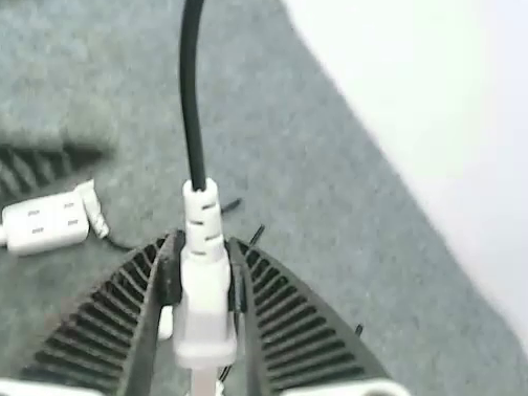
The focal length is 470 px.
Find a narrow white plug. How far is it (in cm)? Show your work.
Pixel: (87, 189)
Opposite edges: (84, 183), (101, 238)
Apparent size = √((101 − 84)² + (238 − 183)²) = 58 px
Actual size ≈ 4.1 cm
Depth = focal length × actual size ÷ apparent size = 470 × 4.1 ÷ 58 = 33.2 cm
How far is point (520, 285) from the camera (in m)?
0.460
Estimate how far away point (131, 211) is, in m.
0.356
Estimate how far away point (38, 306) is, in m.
0.301
